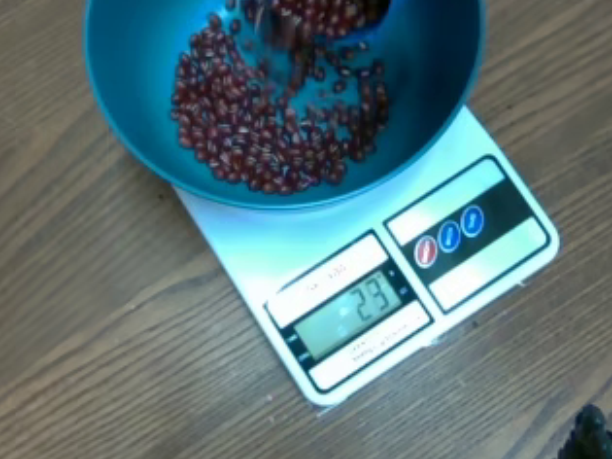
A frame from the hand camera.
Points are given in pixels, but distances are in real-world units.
[INFO] the spot at (94, 16) distance from the spot at (212, 88): 71 millimeters
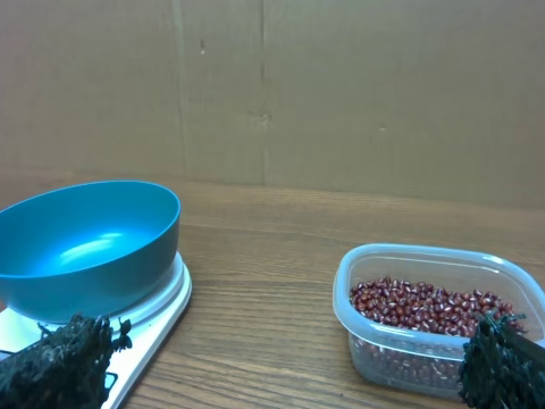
[INFO] the spot at (539, 81) distance from the spot at (435, 102): 137 millimeters
